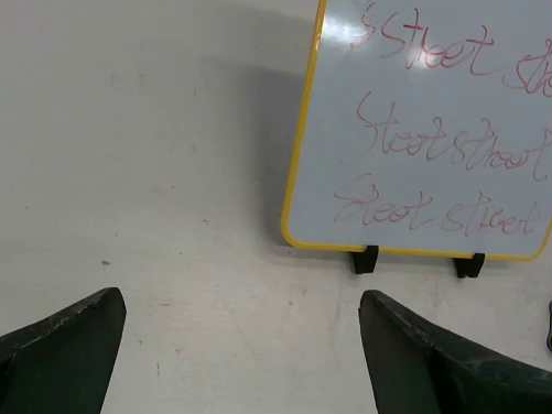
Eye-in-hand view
The whiteboard at pixel (451, 101) is located 377 millimetres from the end effector's fingertips.
